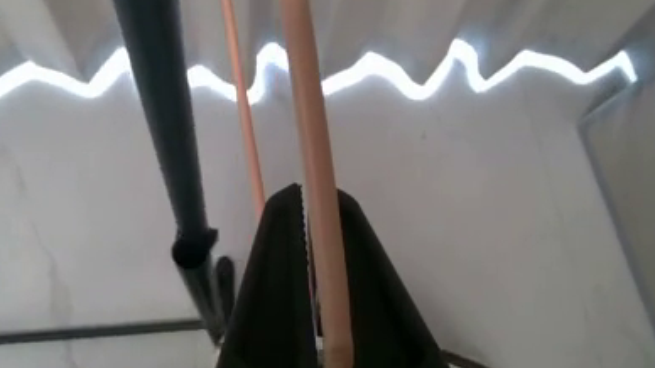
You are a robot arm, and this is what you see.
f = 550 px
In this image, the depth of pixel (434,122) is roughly 129cm.
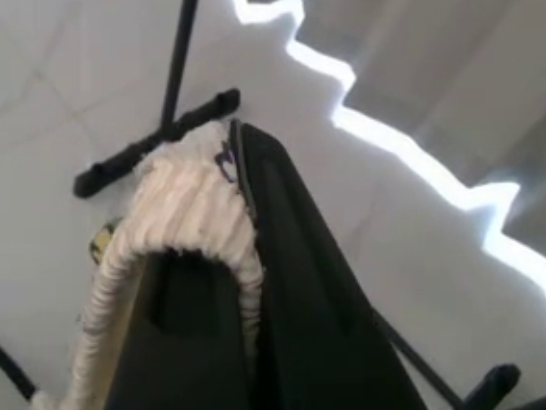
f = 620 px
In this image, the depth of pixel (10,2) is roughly 130cm.
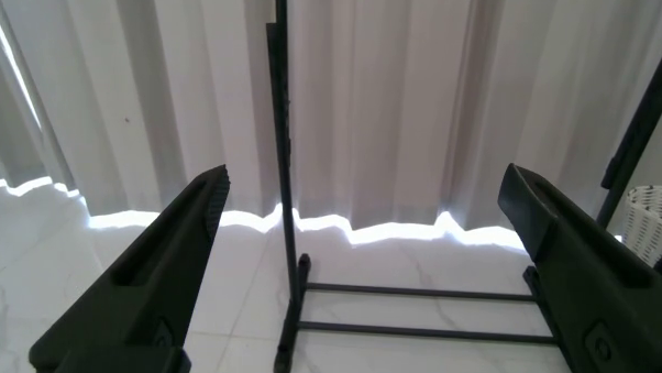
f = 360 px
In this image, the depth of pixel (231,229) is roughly 131cm.
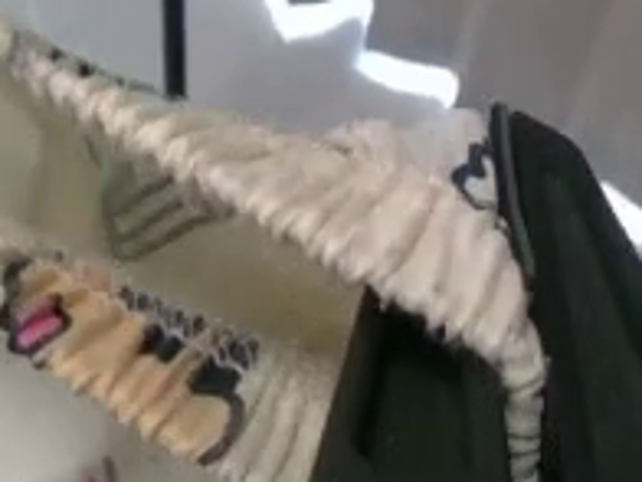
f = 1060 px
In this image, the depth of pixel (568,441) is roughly 9cm.
